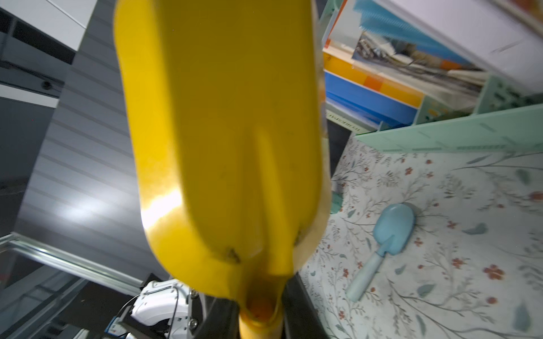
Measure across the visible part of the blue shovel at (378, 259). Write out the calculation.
True size: about 17.7 cm
Edges: (364, 291), (404, 204)
Size in the image = sqrt((404 - 364)^2 + (291 - 204)^2) = 96 px
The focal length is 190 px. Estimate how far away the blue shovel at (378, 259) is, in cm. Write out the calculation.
Depth = focal length * true size / size in the image = 190 * 17.7 / 96 = 35.0 cm
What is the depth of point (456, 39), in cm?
21.5
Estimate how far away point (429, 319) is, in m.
0.263
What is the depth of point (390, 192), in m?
0.409
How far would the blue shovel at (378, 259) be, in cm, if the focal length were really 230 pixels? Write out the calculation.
Depth = focal length * true size / size in the image = 230 * 17.7 / 96 = 42.4 cm
